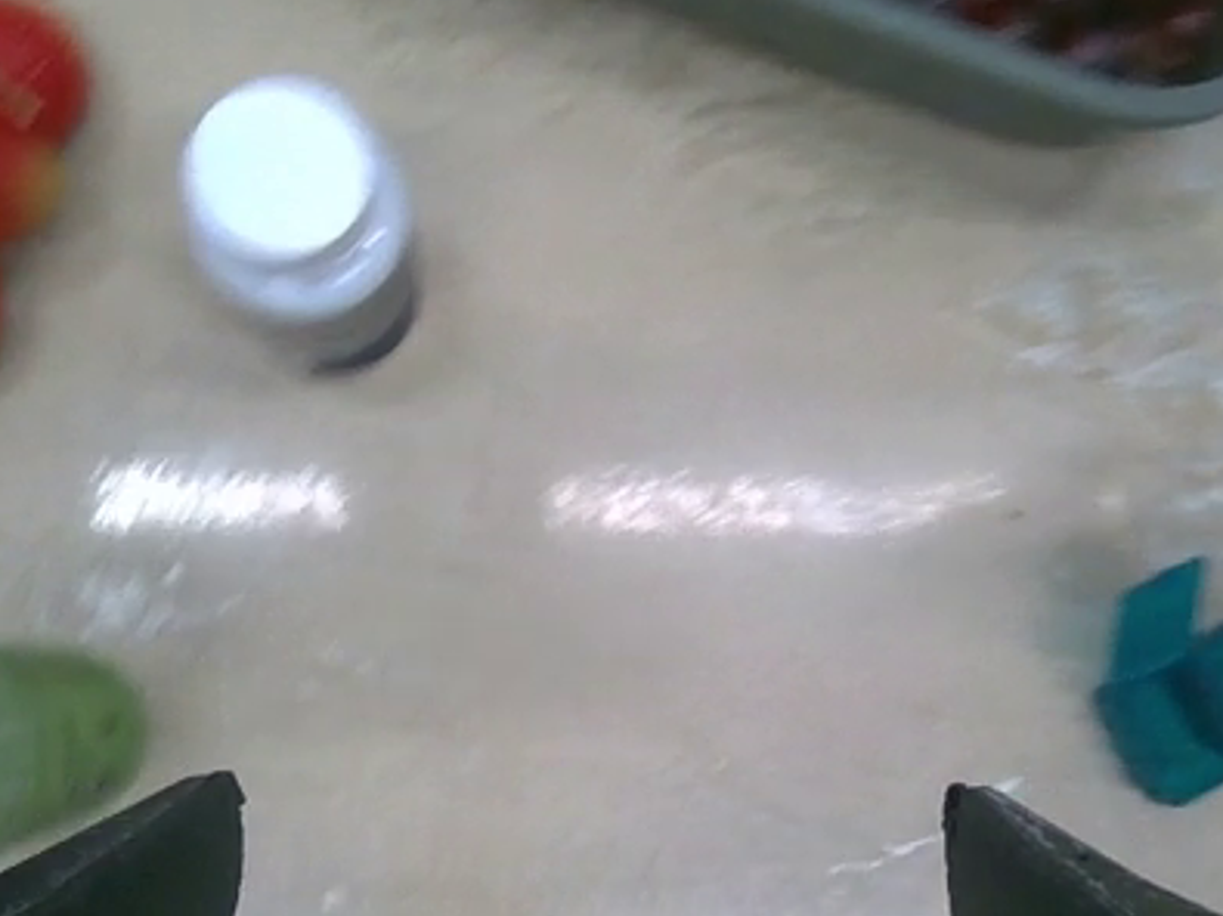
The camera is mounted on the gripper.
(1) Is the white-capped bottle at 295,193 small enough across to fit a 3 cm opening?
a. Yes b. No
Solution: b.
(2) From the camera, how far is the white-capped bottle at 295,193?
a. 11.8 cm b. 25.6 cm
Solution: b.
